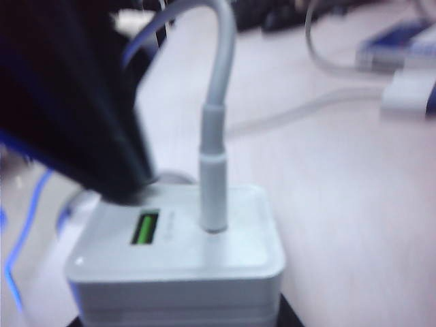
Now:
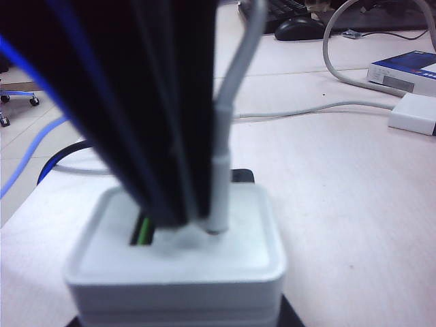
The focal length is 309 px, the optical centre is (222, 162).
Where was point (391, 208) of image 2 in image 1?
[386, 204]
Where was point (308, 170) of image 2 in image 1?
[302, 175]
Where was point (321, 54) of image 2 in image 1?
[308, 41]
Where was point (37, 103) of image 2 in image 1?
hidden
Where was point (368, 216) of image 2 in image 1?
[364, 216]
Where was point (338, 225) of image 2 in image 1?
[334, 230]
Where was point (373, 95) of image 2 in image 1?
[363, 79]
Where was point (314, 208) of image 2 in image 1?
[310, 216]
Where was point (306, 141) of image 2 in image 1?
[299, 143]
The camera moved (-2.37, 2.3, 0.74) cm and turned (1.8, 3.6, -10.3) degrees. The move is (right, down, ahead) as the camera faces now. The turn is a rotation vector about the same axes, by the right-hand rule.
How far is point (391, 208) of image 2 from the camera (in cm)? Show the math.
Match in image 1: (386, 204)
Lens distortion: small
Corrected for the turn = (386, 204) rotated by (-1.8, -3.6, 10.3) degrees = (352, 239)
Shift in x = 352 - 391 = -39 px
Pixels from centre = 352 - 222 = 130 px
Depth = (focal length * move right - pixels from centre * move ahead) / shift = (309 * (-2.37) - 130 * 0.74) / (-39) = (-732.33 - 96.2) / (-39) = -828.53 / (-39) = 21.2 cm
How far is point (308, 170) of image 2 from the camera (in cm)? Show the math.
Match in image 1: (302, 175)
Lens distortion: small
Corrected for the turn = (302, 175) rotated by (-1.8, -3.6, 10.3) degrees = (277, 197)
Shift in x = 277 - 308 = -31 px
Pixels from centre = 277 - 222 = 55 px
Depth = (focal length * move right - pixels from centre * move ahead) / shift = (309 * (-2.37) - 55 * 0.74) / (-31) = (-732.33 - 40.7) / (-31) = -773.03 / (-31) = 24.9 cm
